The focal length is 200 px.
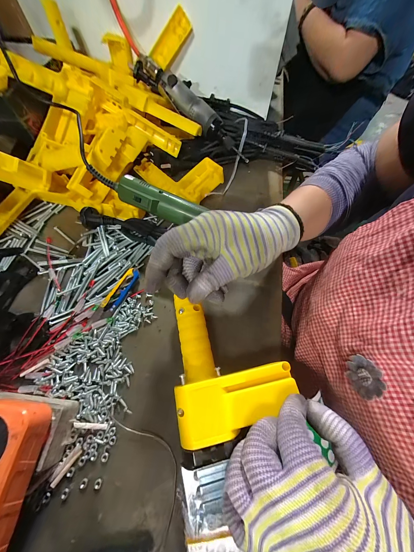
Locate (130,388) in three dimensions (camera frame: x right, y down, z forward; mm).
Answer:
(-88, 129, 226)

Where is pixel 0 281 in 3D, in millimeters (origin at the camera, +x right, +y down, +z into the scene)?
(-293, 8, 285)

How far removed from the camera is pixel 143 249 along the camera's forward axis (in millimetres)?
319

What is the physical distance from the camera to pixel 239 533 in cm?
13.1

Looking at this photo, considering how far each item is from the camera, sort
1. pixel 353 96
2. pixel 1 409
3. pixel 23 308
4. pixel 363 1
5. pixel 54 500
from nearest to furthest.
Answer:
pixel 1 409 → pixel 54 500 → pixel 23 308 → pixel 363 1 → pixel 353 96

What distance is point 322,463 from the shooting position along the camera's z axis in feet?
0.40

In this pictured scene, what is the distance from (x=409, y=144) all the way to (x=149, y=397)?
395 millimetres

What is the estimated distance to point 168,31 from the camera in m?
0.37

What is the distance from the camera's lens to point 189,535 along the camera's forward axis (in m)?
0.15

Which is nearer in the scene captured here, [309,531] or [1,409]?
[309,531]

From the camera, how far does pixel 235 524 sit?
0.13 m

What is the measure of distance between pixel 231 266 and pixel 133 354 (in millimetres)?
164

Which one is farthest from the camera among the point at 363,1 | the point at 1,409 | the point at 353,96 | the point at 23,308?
the point at 353,96

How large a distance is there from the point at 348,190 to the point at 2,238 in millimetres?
510

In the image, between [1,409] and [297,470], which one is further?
[1,409]

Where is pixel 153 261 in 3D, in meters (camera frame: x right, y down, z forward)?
(-0.047, -0.013, 0.176)

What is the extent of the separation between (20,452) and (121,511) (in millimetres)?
107

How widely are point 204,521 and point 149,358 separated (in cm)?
14.8

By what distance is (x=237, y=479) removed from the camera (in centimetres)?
13.6

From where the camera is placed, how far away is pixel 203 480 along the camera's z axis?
0.17m

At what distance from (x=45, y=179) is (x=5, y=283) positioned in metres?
0.17

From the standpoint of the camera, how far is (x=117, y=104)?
0.34 metres

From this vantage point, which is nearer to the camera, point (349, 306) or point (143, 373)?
point (349, 306)
